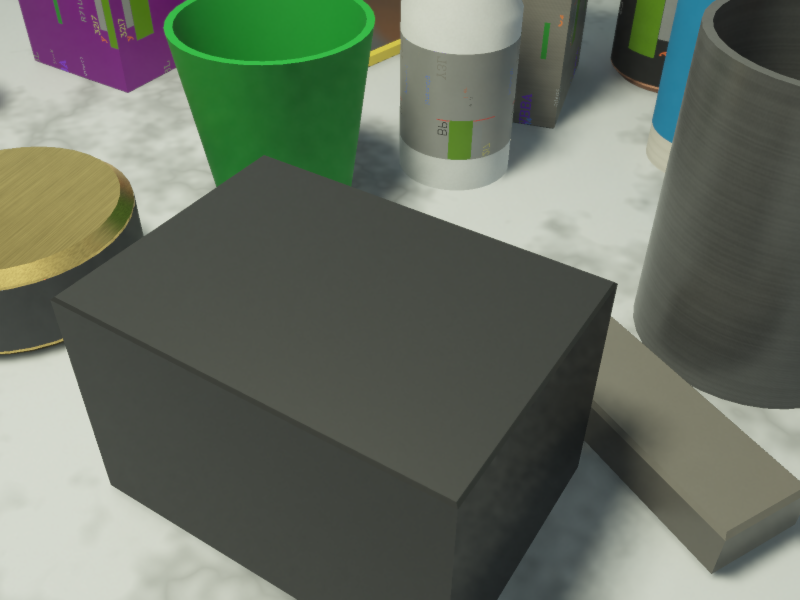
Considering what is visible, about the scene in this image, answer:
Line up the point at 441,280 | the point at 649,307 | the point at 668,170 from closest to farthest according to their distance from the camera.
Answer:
the point at 441,280 < the point at 668,170 < the point at 649,307

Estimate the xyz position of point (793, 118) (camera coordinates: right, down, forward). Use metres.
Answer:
(0.099, -0.045, 0.218)

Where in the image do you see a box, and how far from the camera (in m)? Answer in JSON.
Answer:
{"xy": [339, 385], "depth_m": 0.183}

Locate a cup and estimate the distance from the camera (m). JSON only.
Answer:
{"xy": [274, 95], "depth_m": 0.297}

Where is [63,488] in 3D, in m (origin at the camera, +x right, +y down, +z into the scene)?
(-0.097, 0.054, 0.250)

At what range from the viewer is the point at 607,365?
0.27 meters

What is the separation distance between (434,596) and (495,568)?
0.03m

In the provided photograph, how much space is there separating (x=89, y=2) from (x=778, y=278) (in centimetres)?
33.3

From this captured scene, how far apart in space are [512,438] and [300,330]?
0.177 feet

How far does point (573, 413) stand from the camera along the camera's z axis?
222 millimetres

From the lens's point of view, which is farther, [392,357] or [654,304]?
[654,304]

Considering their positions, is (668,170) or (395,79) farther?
(395,79)

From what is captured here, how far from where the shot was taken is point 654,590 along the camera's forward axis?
226 mm

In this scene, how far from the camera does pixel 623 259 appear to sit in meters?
0.34

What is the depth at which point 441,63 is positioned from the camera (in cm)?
33.6

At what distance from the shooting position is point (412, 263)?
216mm

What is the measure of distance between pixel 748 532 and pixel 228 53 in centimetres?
25.7

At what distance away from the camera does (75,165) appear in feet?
1.04

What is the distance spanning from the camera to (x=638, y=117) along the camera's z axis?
1.385 feet
